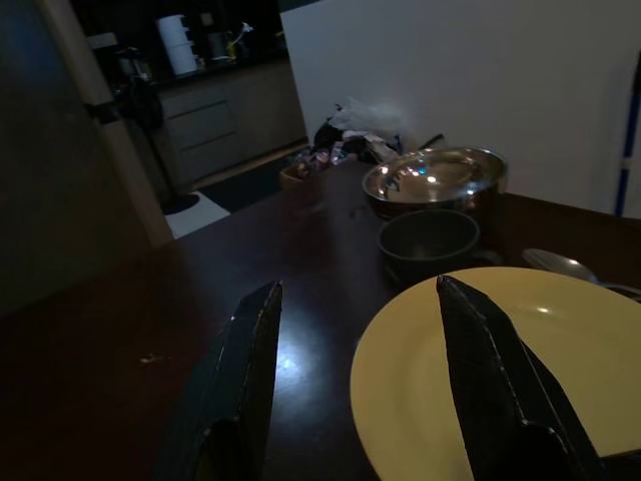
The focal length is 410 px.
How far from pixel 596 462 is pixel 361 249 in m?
0.43

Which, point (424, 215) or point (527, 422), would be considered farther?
point (424, 215)

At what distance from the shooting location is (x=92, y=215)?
942 millimetres

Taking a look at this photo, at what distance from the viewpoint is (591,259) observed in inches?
15.41

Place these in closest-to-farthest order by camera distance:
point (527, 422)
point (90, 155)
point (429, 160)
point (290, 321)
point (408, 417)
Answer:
point (527, 422), point (408, 417), point (290, 321), point (429, 160), point (90, 155)

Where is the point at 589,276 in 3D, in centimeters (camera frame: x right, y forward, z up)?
(24.0, 36.8, -3.7)

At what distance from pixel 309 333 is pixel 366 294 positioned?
0.238 ft

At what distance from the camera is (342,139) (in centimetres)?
159.7

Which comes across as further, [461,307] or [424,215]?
[424,215]

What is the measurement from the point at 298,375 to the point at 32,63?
928mm

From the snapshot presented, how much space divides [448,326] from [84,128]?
1021mm

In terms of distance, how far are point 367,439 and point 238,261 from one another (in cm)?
34.8

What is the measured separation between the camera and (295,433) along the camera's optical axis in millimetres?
281

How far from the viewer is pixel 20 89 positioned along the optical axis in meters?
0.84

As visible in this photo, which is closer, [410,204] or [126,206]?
[410,204]

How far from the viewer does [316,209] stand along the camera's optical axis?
628 millimetres

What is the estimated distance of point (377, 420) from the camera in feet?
0.81

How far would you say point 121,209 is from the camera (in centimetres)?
97.3

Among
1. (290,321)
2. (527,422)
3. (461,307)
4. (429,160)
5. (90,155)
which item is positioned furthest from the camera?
(90,155)

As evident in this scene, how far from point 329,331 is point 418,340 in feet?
0.30

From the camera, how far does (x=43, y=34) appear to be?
33.49 inches

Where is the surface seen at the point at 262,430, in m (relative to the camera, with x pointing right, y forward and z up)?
(-0.012, 0.078, -0.038)

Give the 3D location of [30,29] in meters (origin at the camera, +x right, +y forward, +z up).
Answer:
(-0.611, 0.839, 0.426)
